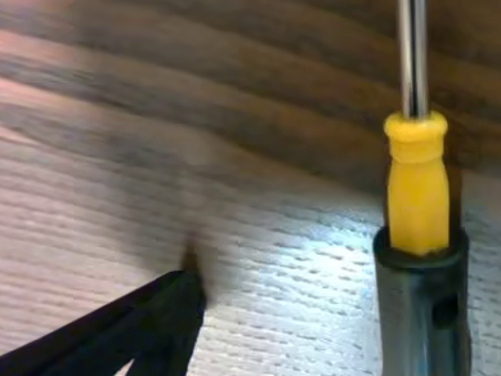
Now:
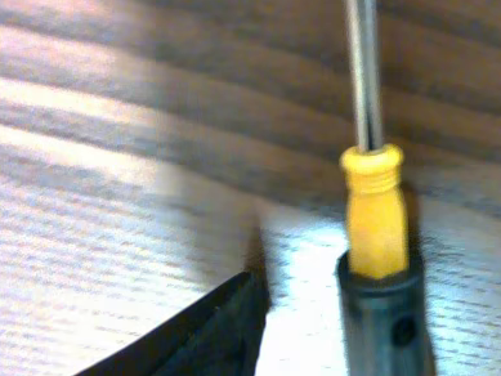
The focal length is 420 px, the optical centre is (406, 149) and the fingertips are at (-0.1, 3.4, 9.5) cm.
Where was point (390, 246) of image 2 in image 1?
[434, 220]
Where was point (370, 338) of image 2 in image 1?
[408, 317]
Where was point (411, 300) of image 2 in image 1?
[454, 279]
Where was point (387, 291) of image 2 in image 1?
[428, 268]
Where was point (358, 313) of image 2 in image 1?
[396, 290]
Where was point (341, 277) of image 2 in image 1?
[378, 252]
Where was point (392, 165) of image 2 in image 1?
[437, 134]
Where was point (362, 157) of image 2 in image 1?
[405, 124]
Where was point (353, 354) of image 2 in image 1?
[386, 334]
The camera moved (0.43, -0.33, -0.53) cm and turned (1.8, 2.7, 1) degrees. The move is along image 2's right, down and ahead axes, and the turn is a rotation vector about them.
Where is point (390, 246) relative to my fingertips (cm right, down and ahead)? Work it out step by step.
Same point in image 1: (434, 220)
Lens distortion: small
Corrected for the turn = (434, 220) rotated by (-1.8, -2.7, -1) degrees = (416, 233)
Disparity in x = 416 − 390 = 26 px
Pixels from centre = 416 − 406 = 10 px
Depth = (focal length × move right − pixels from centre × move ahead) / disparity = (420 × 0.43 − 10 × (-0.53)) / 26 = (180.6 − (-5.3)) / 26 = 185.9 / 26 = 7.2 cm
Right of the camera = (x − centre x) × depth / focal length = (390 − 406) × 7.2 / 420 = -0.3 cm
Down from the camera = (y − centre y) × depth / focal length = (246 − 149) × 7.2 / 420 = 1.7 cm
Offset = (right, down, depth) − fingertips = (-0.3, 1.7, 7.2) − (-0.1, 3.4, 9.5) = (-0.2, -1.7, -2.3) cm
Between the fingers? no
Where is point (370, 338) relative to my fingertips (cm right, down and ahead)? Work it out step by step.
Same point in image 1: (408, 317)
Lens distortion: small
Corrected for the turn = (408, 317) rotated by (-1.8, -2.7, -1) degrees = (391, 333)
Disparity in x = 391 − 370 = 21 px
Pixels from centre = 391 − 406 = -15 px
Depth = (focal length × move right − pixels from centre × move ahead) / disparity = (420 × 0.43 − (-15) × (-0.53)) / 21 = (180.6 − 7.95) / 21 = 172.65 / 21 = 8.2 cm
Right of the camera = (x − centre x) × depth / focal length = (370 − 406) × 8.2 / 420 = -0.7 cm
Down from the camera = (y − centre y) × depth / focal length = (338 − 149) × 8.2 / 420 = 3.7 cm
Offset = (right, down, depth) − fingertips = (-0.7, 3.7, 8.2) − (-0.1, 3.4, 9.5) = (-0.6, 0.3, -1.3) cm
Between the fingers? yes
